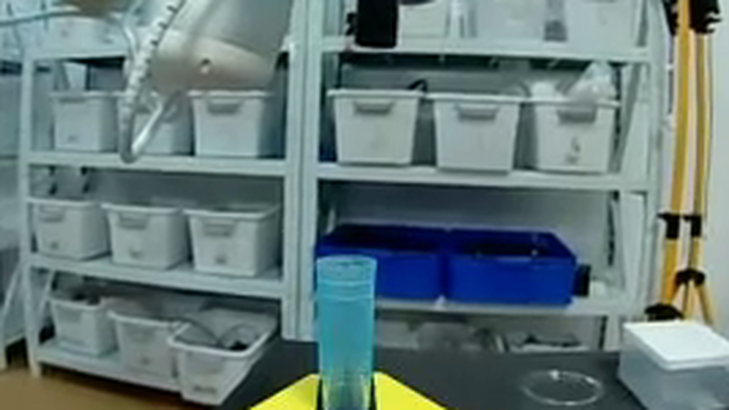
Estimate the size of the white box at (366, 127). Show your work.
Physical span ≈ 24.2 cm
Edges: (337, 127), (413, 127)
Span in the image = 413 - 337 = 76 px
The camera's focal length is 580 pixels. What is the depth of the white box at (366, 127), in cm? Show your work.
Depth = focal length × physical span / span in the image = 580 × 24.2 / 76 = 184.7 cm
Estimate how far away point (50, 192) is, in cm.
251.6
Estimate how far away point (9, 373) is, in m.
2.081
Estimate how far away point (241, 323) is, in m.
2.105
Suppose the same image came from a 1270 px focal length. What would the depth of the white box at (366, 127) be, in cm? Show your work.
Depth = focal length × physical span / span in the image = 1270 × 24.2 / 76 = 404.4 cm
